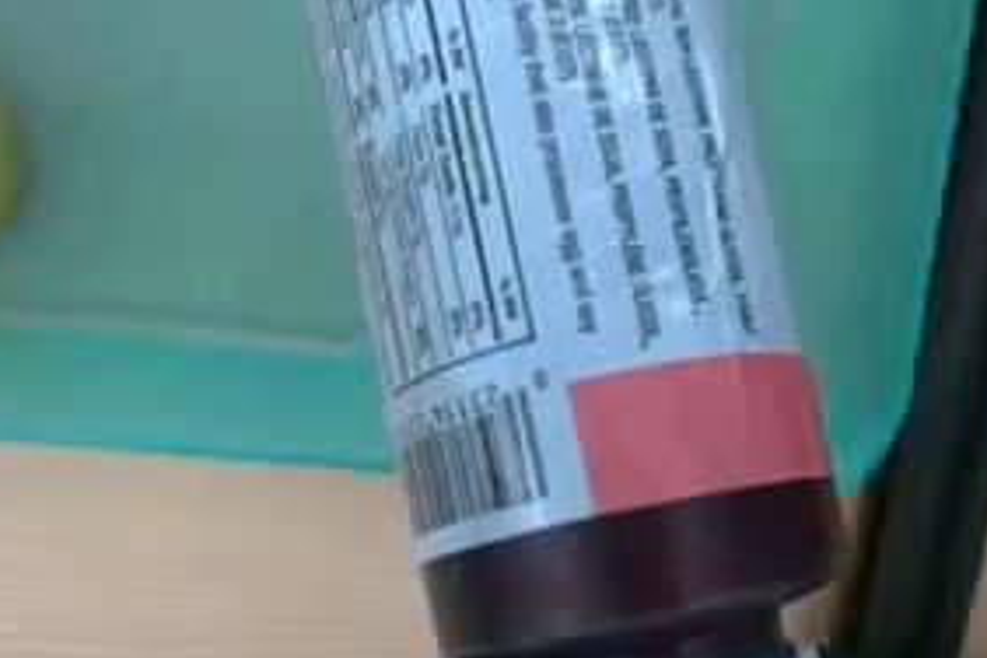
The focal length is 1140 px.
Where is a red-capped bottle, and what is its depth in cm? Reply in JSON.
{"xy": [575, 267], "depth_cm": 8.4}
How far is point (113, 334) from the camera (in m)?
0.208
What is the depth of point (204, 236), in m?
0.205
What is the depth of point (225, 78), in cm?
19.8
